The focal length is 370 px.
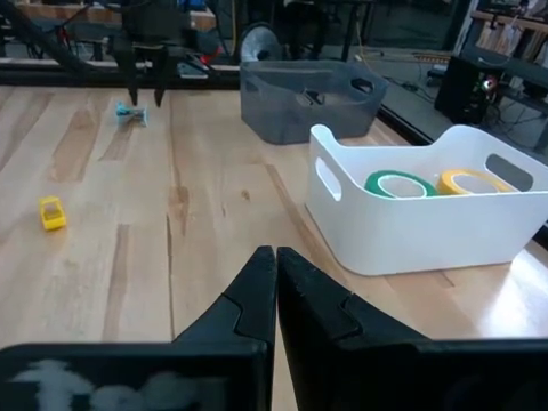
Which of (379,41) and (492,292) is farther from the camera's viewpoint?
(379,41)

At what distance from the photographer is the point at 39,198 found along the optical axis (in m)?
0.347

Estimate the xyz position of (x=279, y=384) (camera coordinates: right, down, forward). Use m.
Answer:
(0.003, 0.108, 0.225)

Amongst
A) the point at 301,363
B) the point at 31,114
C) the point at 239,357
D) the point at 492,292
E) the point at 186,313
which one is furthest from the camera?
the point at 31,114

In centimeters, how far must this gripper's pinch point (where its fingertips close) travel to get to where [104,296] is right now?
20.1

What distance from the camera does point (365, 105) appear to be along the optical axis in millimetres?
545

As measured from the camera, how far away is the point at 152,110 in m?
0.572

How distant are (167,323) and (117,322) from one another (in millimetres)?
33

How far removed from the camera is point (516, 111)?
11.337ft

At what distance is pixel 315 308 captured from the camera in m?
0.071

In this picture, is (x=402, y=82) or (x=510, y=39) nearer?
(x=510, y=39)

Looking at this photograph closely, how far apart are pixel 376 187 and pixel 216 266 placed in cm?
15.7

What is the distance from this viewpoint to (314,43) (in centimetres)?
467.6

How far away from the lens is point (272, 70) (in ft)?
2.037

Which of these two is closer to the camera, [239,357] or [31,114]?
[239,357]

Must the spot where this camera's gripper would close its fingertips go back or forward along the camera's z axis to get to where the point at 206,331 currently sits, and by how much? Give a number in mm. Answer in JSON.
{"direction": "back", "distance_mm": 49}

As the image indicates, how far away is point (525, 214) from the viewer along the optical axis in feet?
1.012

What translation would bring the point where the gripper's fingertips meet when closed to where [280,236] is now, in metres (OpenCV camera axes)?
(0.003, 0.011, 0.235)

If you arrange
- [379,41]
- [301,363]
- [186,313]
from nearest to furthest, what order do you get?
[301,363], [186,313], [379,41]

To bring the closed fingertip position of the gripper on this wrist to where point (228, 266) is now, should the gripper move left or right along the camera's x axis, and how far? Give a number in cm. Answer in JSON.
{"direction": "left", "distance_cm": 4.0}

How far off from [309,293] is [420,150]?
37.8 centimetres

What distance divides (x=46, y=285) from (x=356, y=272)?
242mm

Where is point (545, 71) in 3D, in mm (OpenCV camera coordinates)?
(2020, -1003, 2906)

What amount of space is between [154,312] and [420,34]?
227.29 inches

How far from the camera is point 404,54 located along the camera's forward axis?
5275mm

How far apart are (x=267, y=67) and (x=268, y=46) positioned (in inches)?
123.83

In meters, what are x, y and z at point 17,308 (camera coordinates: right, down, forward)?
(-0.175, 0.071, 0.240)
